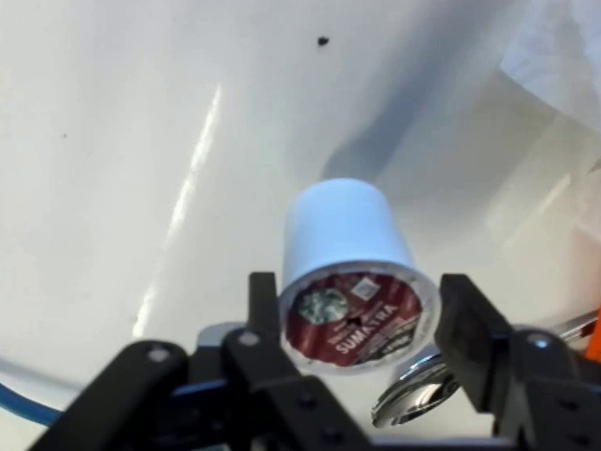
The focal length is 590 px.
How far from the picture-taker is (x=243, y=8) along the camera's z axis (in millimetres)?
180

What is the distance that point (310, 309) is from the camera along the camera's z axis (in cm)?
16.2

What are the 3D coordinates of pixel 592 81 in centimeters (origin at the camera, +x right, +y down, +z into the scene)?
(9.5, -4.7, 20.4)

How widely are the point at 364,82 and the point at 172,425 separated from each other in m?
0.132

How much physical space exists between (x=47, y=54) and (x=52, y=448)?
0.443ft

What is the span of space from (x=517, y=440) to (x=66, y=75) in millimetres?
163

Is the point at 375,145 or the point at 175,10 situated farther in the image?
the point at 375,145

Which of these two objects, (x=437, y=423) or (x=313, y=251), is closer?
(x=313, y=251)

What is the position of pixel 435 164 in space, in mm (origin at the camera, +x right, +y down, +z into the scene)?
(49, -22, 222)

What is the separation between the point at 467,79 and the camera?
20.3 cm

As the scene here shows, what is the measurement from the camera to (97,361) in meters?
0.267

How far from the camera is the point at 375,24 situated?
188 millimetres

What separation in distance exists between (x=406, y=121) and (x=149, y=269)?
0.380 ft

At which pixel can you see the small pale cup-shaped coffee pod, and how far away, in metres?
[355,281], 0.156 metres

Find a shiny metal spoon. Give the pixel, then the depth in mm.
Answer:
(415,391), 279 mm

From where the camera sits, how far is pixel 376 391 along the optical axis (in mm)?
297

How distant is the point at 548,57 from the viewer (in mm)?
199

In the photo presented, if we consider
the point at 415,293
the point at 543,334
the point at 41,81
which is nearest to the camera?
the point at 543,334

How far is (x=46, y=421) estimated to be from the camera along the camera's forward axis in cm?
25.9
